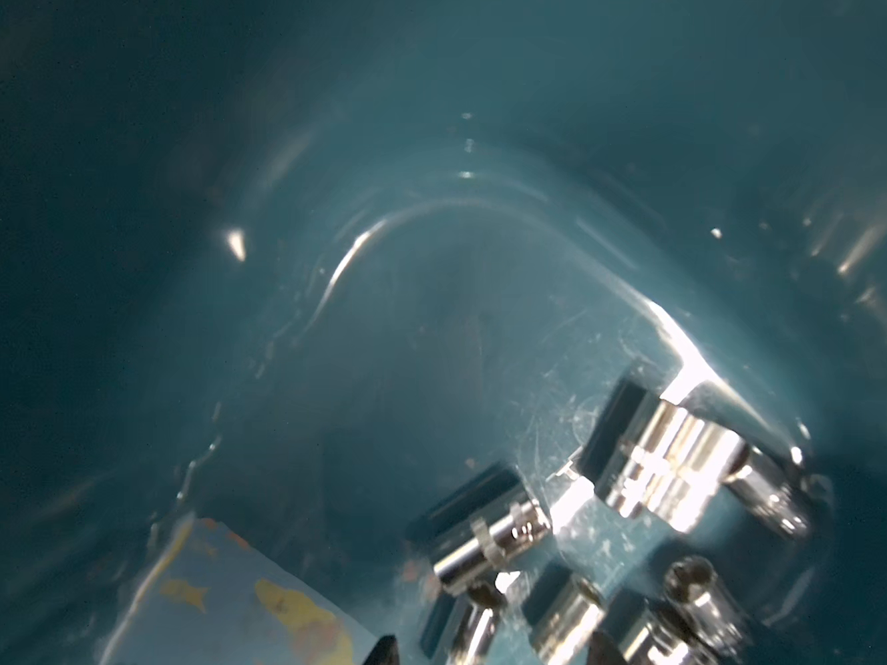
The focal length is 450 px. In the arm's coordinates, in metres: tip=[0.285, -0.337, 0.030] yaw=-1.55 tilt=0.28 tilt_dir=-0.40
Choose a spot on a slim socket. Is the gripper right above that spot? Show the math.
Slim socket: pixel (466, 645)
Where the gripper would land: (489, 578)
Gap right in the picture ≈ -0.005 m
Gap up in the picture ≈ -0.018 m
Picture right, in the arm's axes = (cos(yaw), sin(yaw)) = (cos(-1.55), sin(-1.55)) = (0.021, -1.000)
Picture up, in the arm's axes = (-sin(yaw), cos(yaw)) = (1.000, 0.021)
Move = gap right × picture right + gap up × picture up = -0.005 × (0.021, -1.000) + (-0.018) × (1.000, 0.021) = (-0.018, 0.005) m
Goal = tip + move = (0.285, -0.337) + (-0.018, 0.005) = (0.267, -0.332) m
Length of the move = √((-0.018)² + 0.005²) = 0.019 m
Lined up (within 0.02 m)? 0.019 < 0.02, so yes
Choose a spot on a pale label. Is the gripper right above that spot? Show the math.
Pale label: pixel (250, 617)
Where the gripper would land: (489, 578)
Gap right in the picture ≈ -0.056 m
Gap up in the picture ≈ -0.006 m
Picture right, in the arm's axes = (cos(yaw), sin(yaw)) = (cos(-1.55), sin(-1.55)) = (0.021, -1.000)
Picture up, in the arm's axes = (-sin(yaw), cos(yaw)) = (1.000, 0.021)
Move = gap right × picture right + gap up × picture up = -0.056 × (0.021, -1.000) + (-0.006) × (1.000, 0.021) = (-0.007, 0.056) m
Goal = tip + move = (0.285, -0.337) + (-0.007, 0.056) = (0.278, -0.281) m
Length of the move = √((-0.007)² + 0.056²) = 0.056 m
Lined up (within 0.02 m)? 0.056 ≥ 0.02, so no
